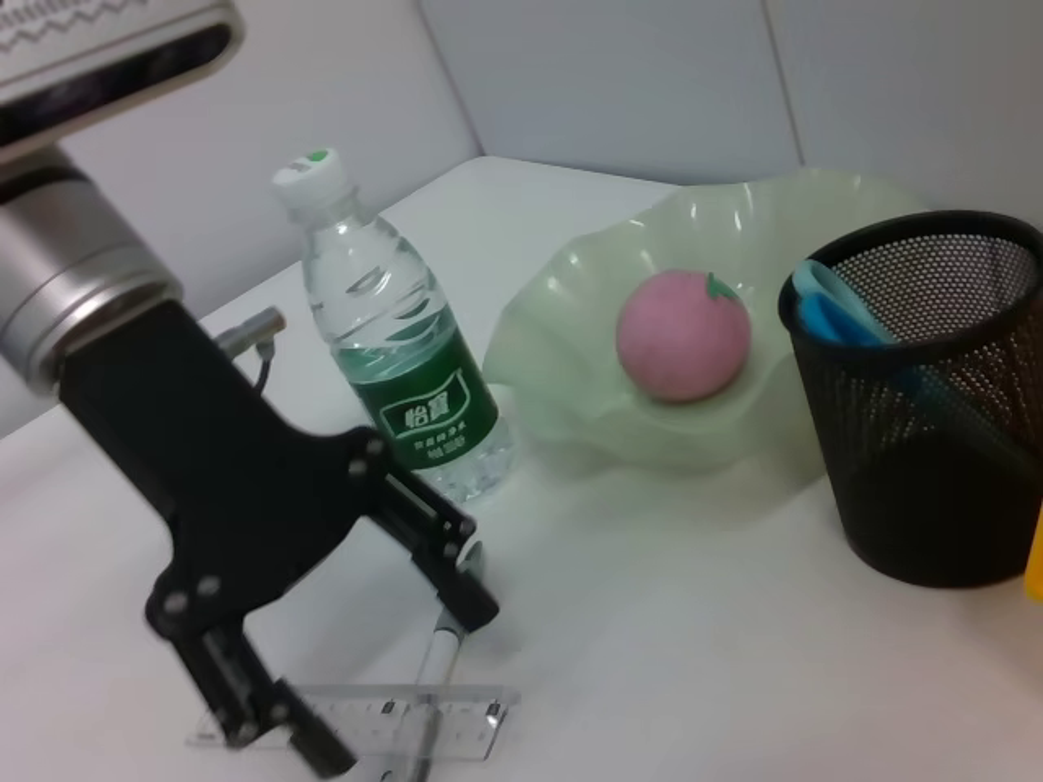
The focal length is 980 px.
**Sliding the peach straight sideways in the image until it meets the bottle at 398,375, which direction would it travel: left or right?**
left

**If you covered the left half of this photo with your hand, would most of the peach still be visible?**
yes

